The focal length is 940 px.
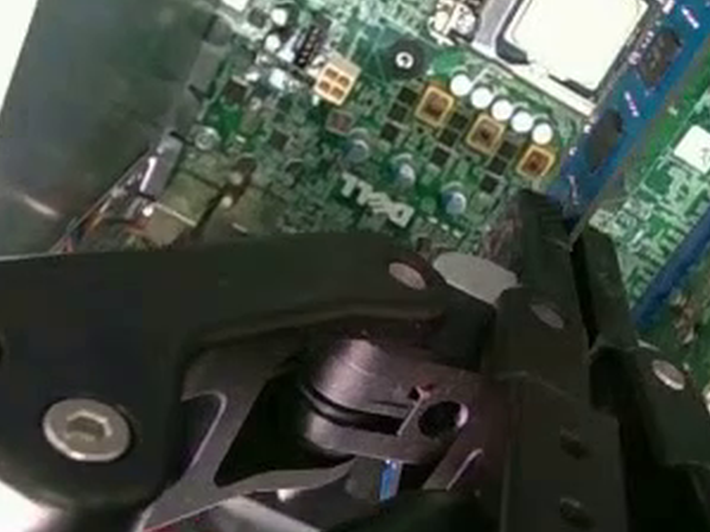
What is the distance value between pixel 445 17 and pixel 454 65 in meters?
0.01

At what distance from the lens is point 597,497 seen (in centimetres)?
8.6

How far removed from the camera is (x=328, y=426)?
0.11 meters

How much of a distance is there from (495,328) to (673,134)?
19.8cm

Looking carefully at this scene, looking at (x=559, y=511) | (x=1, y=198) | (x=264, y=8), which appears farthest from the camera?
(x=264, y=8)

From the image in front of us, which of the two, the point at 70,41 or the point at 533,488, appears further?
the point at 70,41

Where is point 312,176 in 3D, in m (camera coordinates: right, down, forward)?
(-0.013, -0.029, 0.320)

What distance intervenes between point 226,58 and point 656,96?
17.7 cm

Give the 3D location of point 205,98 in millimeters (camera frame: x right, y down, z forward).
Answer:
(-47, -53, 315)

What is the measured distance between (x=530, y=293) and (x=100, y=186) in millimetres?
180

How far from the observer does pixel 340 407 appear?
4.45 inches

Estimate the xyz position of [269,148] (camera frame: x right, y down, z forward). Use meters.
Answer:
(-0.027, -0.038, 0.318)

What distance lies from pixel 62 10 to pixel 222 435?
0.10 m

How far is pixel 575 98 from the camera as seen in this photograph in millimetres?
287

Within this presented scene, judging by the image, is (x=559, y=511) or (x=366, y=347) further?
(x=366, y=347)

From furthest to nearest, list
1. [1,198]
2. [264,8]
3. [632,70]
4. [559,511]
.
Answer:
[264,8], [1,198], [632,70], [559,511]

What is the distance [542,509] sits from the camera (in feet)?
0.27

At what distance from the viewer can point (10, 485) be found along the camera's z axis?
7.1 cm

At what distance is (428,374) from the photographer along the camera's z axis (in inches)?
4.48

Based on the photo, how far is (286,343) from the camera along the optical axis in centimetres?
10.2

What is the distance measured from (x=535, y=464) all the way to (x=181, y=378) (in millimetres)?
34

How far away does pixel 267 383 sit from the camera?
112 millimetres

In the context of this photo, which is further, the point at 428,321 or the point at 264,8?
the point at 264,8
